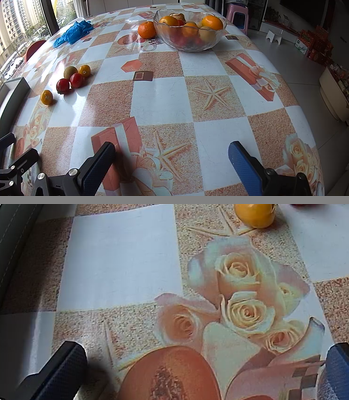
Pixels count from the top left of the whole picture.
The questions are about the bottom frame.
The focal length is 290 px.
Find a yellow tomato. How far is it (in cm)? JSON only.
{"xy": [255, 206], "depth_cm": 14.5}
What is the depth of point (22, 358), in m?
0.108
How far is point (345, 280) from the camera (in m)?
0.137
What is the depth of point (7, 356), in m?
0.108
